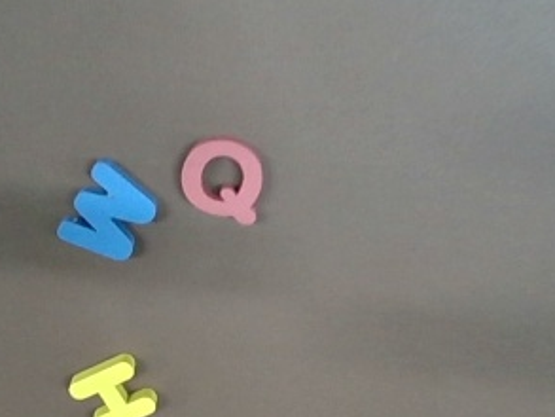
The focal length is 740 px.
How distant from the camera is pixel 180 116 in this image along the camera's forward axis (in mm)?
294

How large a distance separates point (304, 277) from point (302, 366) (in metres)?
0.044

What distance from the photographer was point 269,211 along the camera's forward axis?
0.309 metres

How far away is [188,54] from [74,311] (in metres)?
0.124

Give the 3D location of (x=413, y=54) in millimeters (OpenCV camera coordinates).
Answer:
(53, -61, 292)

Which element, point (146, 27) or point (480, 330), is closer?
point (146, 27)

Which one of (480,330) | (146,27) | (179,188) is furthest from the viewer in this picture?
(480,330)

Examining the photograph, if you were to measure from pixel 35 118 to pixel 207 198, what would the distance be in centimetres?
7.7

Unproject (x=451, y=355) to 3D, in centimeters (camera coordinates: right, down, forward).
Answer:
(7.9, 6.7, 33.6)

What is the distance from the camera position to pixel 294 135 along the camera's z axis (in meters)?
0.299

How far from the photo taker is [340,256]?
0.318 meters

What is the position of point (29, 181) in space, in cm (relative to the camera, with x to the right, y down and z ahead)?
(-10.3, -1.1, 29.9)

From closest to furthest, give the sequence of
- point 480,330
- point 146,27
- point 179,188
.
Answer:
point 146,27
point 179,188
point 480,330

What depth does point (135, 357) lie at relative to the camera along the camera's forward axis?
0.328 m

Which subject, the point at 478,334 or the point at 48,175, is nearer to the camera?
the point at 48,175

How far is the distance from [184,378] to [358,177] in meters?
0.121

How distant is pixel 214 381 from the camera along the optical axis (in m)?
0.335

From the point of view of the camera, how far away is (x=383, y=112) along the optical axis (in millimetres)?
299

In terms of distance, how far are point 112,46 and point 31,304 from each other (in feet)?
0.391

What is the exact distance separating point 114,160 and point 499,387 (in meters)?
0.203

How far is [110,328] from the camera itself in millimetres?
323

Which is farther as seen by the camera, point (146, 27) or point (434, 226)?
point (434, 226)

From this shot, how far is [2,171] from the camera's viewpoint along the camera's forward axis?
29.7cm
